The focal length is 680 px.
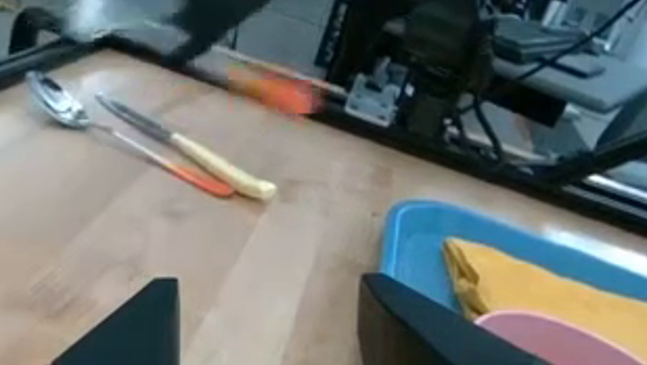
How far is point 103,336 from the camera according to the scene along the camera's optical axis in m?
0.080

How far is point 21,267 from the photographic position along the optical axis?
35.4cm

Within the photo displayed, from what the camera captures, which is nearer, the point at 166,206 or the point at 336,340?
the point at 336,340

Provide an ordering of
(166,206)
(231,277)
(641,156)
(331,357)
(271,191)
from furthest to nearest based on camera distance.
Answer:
(641,156), (271,191), (166,206), (231,277), (331,357)

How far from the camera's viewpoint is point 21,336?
1.017 ft

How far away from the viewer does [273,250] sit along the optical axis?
1.540ft

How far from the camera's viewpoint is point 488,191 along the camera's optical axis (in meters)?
0.735

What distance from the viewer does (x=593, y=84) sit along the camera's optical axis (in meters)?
1.161

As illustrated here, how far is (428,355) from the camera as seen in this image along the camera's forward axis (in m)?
0.083

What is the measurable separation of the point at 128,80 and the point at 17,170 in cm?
25.4

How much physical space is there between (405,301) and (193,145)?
19.08 inches

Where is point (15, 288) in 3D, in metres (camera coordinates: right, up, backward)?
(-0.163, -0.056, -0.338)

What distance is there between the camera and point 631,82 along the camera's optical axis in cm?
128.4

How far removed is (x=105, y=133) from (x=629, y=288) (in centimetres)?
44.9

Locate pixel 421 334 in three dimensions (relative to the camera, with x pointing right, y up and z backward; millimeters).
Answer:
(11, -18, -86)

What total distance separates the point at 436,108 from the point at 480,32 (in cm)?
9.2

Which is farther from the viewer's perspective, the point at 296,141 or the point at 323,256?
the point at 296,141

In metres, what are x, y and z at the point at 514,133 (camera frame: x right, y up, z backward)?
(0.245, 0.065, -0.955)

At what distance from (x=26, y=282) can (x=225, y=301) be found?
11.5 cm

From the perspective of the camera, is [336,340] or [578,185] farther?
[578,185]

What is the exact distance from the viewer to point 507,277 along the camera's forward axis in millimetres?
527

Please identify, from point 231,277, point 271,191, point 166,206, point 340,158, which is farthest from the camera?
point 340,158

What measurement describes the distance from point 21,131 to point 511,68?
77.1 cm
